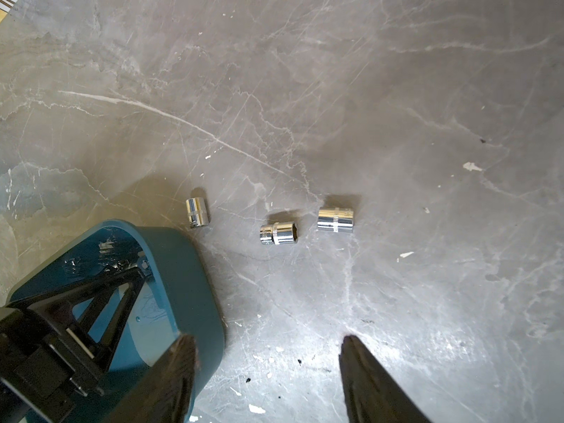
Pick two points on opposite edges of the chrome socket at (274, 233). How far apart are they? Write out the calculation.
True span ~ 3.1 cm
Endpoints: (259, 234), (296, 232)
Span in pixels = sqrt((296 - 259)**2 + (234 - 232)**2) = 37 px
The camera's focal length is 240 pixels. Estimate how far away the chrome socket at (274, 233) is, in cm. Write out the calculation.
Depth = focal length * true span / span in pixels = 240 * 3.1 / 37 = 20.1 cm
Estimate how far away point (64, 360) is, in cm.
15.3
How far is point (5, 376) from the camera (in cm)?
13.4
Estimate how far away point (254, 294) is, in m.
0.219
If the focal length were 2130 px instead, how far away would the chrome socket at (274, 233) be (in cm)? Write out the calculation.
Depth = focal length * true span / span in pixels = 2130 * 3.1 / 37 = 178.5 cm
